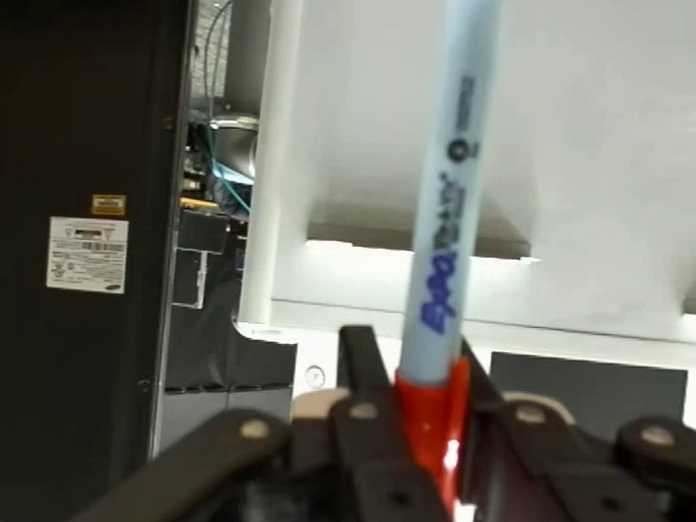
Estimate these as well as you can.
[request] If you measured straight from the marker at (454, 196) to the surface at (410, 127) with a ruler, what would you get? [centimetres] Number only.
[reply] 92.3
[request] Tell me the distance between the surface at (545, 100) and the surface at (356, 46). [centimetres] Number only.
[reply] 27.2
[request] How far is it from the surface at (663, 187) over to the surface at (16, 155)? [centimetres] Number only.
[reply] 87.1
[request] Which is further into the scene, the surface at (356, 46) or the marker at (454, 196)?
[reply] surface at (356, 46)
